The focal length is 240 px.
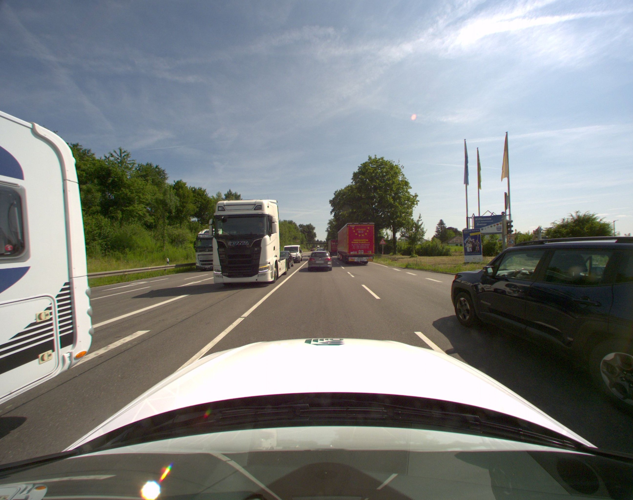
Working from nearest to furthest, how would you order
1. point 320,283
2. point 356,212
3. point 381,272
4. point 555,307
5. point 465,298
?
point 555,307 → point 465,298 → point 320,283 → point 381,272 → point 356,212

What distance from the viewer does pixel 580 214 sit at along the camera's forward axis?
89.3 ft

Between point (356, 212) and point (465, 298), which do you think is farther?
point (356, 212)

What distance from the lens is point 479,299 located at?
13.9 ft

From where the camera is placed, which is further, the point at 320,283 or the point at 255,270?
the point at 320,283

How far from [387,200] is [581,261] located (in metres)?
33.6

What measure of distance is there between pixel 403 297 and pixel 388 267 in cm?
1276

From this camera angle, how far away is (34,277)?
198 centimetres

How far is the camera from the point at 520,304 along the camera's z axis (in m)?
3.32

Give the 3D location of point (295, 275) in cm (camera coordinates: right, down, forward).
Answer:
(-149, 159, 1405)

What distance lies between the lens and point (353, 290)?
891cm

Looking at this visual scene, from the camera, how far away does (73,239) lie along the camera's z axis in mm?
2288

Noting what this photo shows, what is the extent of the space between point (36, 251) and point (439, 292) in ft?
30.0

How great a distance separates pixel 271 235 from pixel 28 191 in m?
8.22

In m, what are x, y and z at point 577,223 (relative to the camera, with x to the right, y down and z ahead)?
(29.32, -2.85, 27.02)

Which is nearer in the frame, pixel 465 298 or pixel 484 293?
pixel 484 293

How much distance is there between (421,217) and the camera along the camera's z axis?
34.8 metres

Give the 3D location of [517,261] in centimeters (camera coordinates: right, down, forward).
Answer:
(299, 20, 360)

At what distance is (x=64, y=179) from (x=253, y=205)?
25.7ft

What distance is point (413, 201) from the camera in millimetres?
37715

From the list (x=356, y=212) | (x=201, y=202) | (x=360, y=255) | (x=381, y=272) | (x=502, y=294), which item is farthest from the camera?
(x=201, y=202)

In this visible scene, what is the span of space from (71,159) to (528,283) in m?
5.52

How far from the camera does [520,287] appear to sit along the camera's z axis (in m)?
3.37
